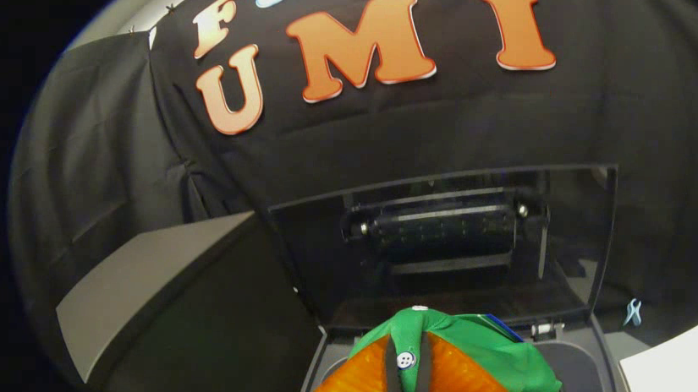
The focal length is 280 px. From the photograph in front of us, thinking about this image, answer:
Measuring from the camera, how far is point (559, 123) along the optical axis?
22.72 inches

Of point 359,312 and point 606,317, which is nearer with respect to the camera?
point 359,312

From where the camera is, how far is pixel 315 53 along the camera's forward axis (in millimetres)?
738

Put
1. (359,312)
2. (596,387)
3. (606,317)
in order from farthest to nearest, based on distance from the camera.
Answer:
(606,317), (359,312), (596,387)

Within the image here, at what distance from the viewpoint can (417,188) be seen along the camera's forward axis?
10.50 inches

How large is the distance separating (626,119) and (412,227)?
2.640ft

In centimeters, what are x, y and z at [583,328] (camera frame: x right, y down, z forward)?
(28.4, 18.6, 21.2)

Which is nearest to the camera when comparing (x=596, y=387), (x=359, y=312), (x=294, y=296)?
(x=596, y=387)

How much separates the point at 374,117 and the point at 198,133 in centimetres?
79.7

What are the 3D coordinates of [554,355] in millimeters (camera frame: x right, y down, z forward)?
(238, 220, 209)

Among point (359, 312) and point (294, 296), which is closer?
point (359, 312)

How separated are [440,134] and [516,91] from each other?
26.0cm

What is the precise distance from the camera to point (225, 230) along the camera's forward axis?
13.25 inches

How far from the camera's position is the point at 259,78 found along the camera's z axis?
0.837 metres

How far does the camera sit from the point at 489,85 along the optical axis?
2.009 feet

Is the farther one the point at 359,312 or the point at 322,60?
the point at 322,60

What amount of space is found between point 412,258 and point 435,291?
61mm

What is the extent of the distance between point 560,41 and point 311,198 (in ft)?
2.585

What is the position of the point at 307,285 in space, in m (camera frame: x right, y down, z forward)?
(-0.062, 0.141, 0.367)

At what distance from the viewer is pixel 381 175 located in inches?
33.70

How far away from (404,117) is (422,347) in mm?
731

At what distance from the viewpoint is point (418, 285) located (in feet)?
0.989

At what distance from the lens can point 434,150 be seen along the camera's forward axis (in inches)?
29.82
